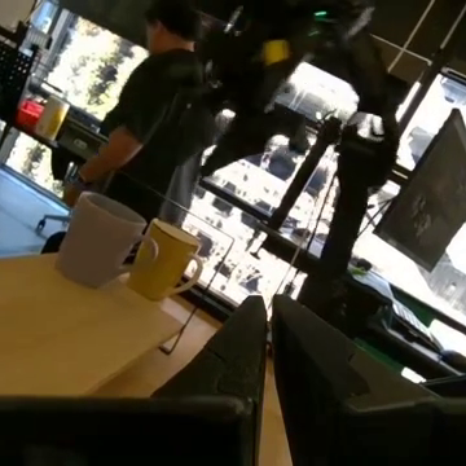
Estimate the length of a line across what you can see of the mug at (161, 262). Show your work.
Real size ≈ 10.8 cm
Endpoints: (139, 252), (198, 278)
Size in the image = √((198 − 139)² + (278 − 252)²) = 64 px
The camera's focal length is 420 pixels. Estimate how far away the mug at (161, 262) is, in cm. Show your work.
Distance from the camera = focal length × real size ÷ size in the image = 420 × 10.8 ÷ 64 = 70.9 cm
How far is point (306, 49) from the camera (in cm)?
43.6
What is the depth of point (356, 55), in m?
0.507
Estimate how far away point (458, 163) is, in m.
1.163
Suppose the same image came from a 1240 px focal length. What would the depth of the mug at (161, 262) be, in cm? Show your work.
Distance from the camera = focal length × real size ÷ size in the image = 1240 × 10.8 ÷ 64 = 209.2 cm
